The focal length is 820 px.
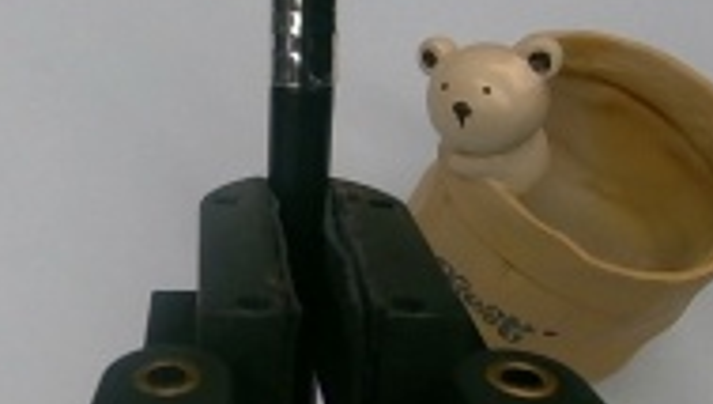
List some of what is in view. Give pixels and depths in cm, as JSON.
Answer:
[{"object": "small tan cup", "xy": [613, 228], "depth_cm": 27.5}]

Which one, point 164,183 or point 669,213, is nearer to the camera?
point 669,213

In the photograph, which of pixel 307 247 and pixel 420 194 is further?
pixel 420 194

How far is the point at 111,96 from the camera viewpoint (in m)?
0.31

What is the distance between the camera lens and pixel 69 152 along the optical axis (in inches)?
11.55

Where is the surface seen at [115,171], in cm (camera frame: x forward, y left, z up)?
(29.1, 8.8, 1.1)

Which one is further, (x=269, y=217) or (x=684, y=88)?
(x=684, y=88)

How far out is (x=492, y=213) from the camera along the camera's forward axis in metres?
0.21

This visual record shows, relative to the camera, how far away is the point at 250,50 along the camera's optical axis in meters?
0.33

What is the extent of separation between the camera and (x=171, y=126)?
30.3 cm

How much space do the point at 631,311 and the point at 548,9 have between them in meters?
0.17

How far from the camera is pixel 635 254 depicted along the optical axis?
0.27 metres

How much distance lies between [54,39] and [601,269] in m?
0.23

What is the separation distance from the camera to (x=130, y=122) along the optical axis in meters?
0.30

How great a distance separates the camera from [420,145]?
0.31m

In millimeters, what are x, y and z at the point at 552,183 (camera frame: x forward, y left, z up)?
(276, -61, 6)

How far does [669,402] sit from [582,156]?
78mm

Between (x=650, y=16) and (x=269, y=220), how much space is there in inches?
11.48
